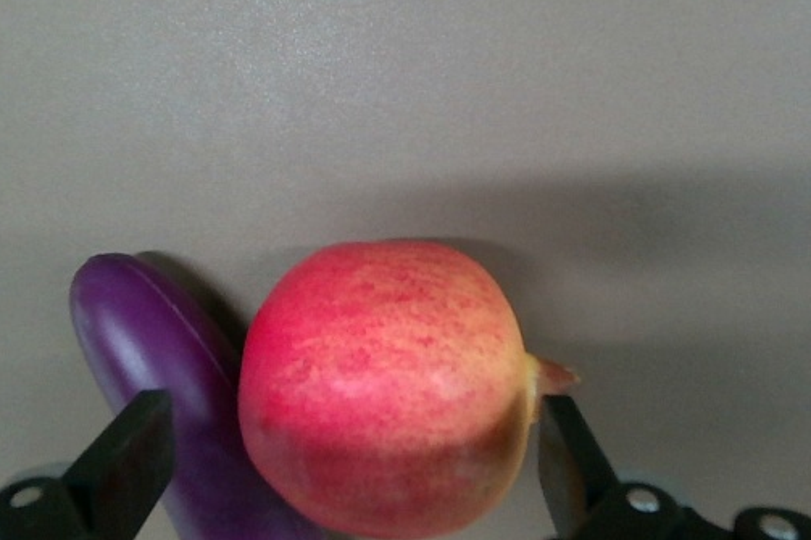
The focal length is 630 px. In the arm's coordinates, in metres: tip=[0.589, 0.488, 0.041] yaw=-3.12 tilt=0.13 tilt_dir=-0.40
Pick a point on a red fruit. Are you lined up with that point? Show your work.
Red fruit: pixel (387, 386)
Spot straight below the gripper: (361, 408)
Offset right in the image ≈ 0.011 m
Offset up in the image ≈ 0.018 m
Image right, in the arm's axes = (cos(yaw), sin(yaw)) = (cos(-3.12), sin(-3.12)) = (-1.000, -0.022)
Image up, in the arm's axes = (-sin(yaw), cos(yaw)) = (0.022, -1.000)
Move = offset right × image right + offset up × image up = 0.011 × (-1.000, -0.022) + 0.018 × (0.022, -1.000) = (-0.011, -0.018) m
Goal = tip + move = (0.589, 0.488) + (-0.011, -0.018) = (0.578, 0.470) m
Distance to move = √((-0.011)² + (-0.018)²) = 0.021 m
Lined up (within 0.02 m)? 0.021 ≥ 0.02, so no
